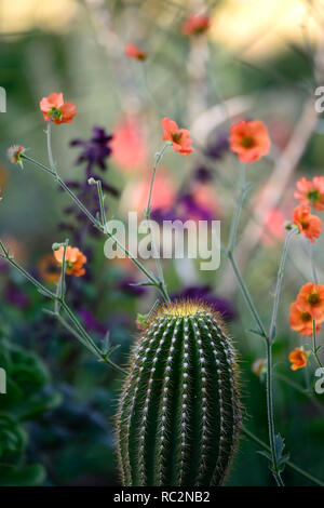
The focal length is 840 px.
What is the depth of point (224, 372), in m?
0.98
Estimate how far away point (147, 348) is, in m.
0.99
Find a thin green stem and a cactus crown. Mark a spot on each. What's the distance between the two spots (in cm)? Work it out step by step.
Thin green stem: at (148, 218), depth ≈ 101.2 cm
Cactus crown: at (178, 400), depth ≈ 97.3 cm
Difference in the image plane ≈ 21.6 cm
Depth difference = 101.2 - 97.3 = 3.9 cm
Total distance = sqrt(difference in the image plane^2 + depth difference^2) = sqrt(21.6^2 + 3.9^2) = 21.9 cm
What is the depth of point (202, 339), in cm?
98.5
